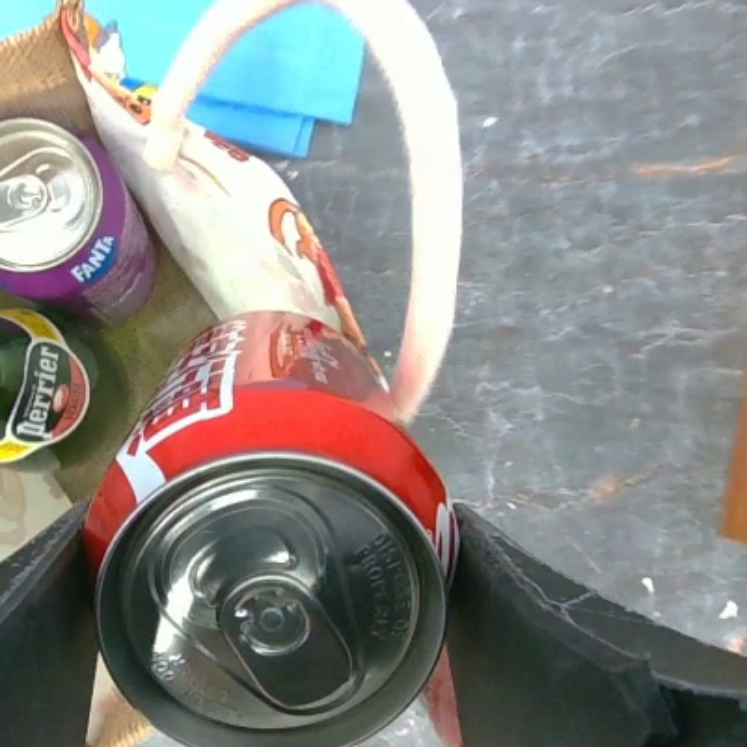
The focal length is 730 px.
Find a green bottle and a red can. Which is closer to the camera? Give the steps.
Green bottle: pixel (27, 392), depth ~ 23.9 cm
Red can: pixel (274, 535), depth ~ 10.6 cm
Comparison: 10.6 < 23.9
Closer: red can
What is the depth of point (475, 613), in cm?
11.5
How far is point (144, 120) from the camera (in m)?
0.23
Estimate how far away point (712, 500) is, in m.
0.38
